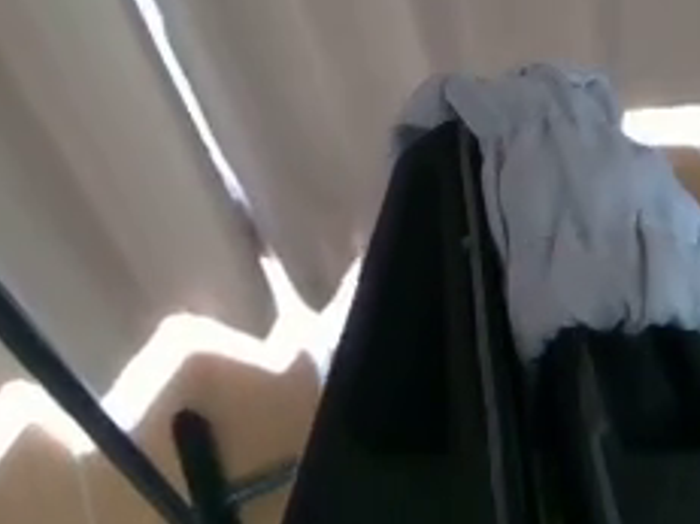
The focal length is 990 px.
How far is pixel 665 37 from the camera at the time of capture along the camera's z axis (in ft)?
3.398

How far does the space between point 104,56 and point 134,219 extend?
0.658ft

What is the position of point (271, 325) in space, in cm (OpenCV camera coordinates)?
(-9.0, 6.8, 114.2)

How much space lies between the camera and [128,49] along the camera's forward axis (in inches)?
32.58

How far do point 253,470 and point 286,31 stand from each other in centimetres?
48.7

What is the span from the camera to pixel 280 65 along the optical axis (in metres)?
0.894

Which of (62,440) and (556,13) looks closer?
(556,13)

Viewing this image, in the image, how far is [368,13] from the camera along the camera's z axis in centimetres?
88.1

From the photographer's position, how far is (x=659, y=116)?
1123 millimetres

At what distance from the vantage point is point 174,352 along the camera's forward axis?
1.145m

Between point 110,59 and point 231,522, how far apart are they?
50.2 cm

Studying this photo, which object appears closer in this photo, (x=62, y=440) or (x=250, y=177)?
(x=250, y=177)

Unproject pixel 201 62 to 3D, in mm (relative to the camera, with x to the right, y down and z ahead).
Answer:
(-129, -176, 860)

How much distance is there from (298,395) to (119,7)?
0.507 m

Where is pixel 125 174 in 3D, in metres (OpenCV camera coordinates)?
(-0.208, -0.084, 0.933)

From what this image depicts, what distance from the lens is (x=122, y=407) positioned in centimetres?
115.3

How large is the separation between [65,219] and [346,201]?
28.2 cm

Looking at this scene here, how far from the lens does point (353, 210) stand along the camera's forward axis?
3.524ft

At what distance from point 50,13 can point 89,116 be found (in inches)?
4.39

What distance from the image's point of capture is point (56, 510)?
1.148m
